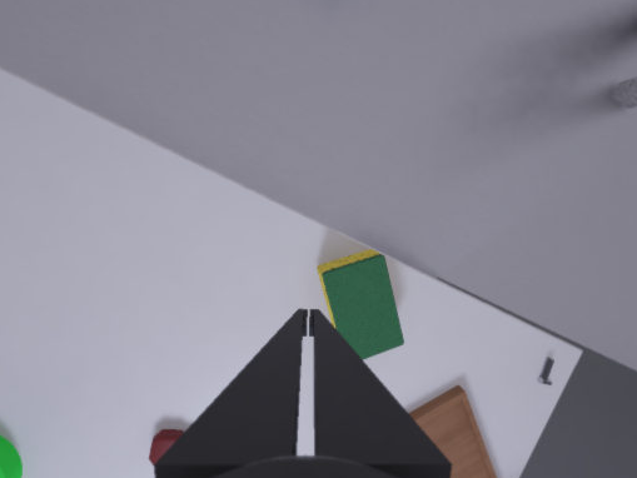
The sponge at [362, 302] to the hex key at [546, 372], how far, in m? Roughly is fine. 0.28
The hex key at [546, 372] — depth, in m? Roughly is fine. 0.37
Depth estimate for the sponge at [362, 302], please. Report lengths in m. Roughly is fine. 0.28
